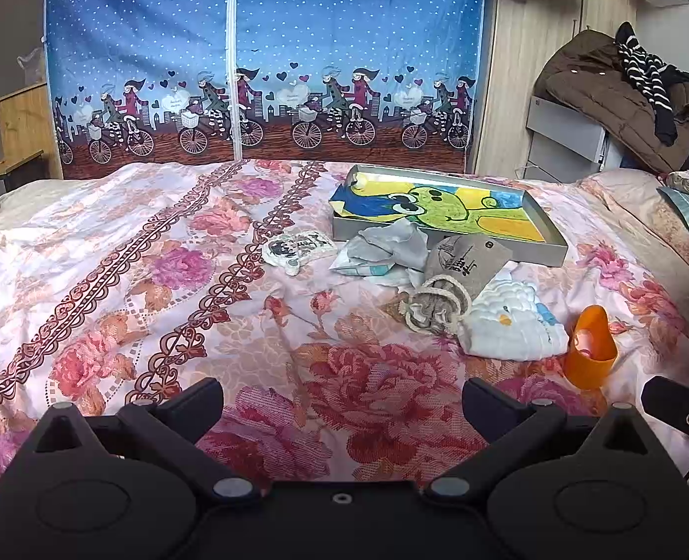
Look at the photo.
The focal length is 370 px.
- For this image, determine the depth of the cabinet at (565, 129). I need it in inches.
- Estimated at 39.9 in.
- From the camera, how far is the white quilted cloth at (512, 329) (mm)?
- It's 312 mm away.
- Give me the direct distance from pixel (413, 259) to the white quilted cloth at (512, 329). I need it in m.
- They're about 0.152 m apart.
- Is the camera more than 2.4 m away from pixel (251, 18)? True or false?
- false
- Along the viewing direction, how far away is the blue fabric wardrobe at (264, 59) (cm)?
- Close to 104.8 cm.
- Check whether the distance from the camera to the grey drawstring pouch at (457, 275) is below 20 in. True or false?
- true
